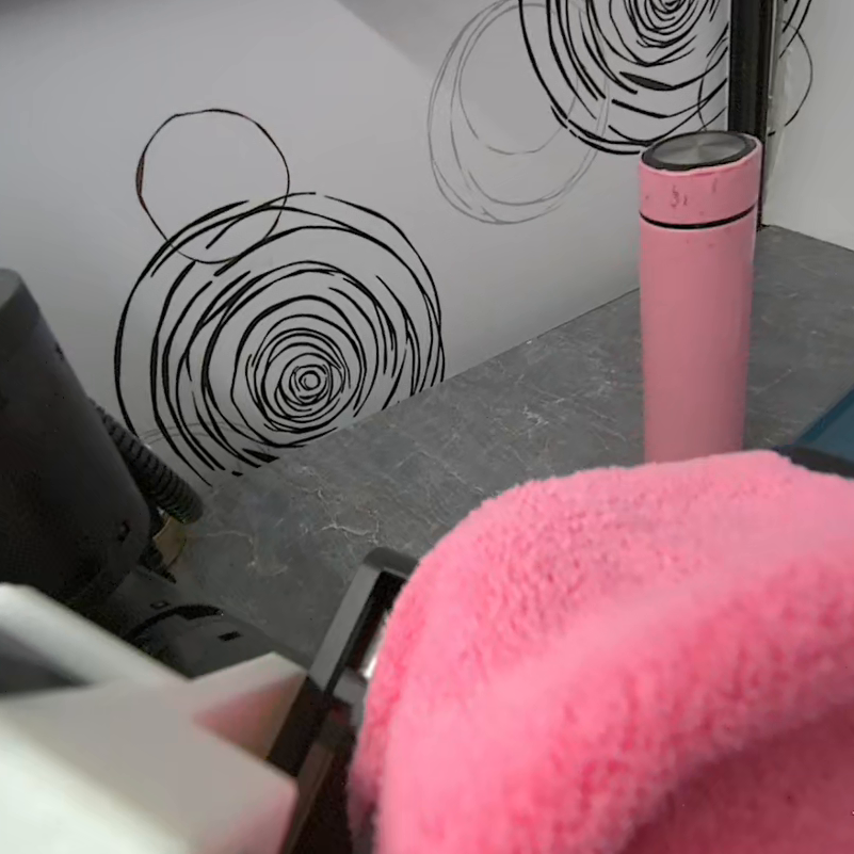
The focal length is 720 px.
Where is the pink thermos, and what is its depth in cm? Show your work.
Position in the image: (694, 297)
Edge pixels: (640, 296), (753, 296)
Size in the image = 753 - 640 = 113 px
Physical size ≈ 6.4 cm
Distance from the camera = focal length * physical size / size in the image = 720 * 6.4 / 113 = 40.8 cm
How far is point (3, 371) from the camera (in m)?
0.13
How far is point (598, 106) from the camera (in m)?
0.72
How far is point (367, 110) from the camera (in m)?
0.62
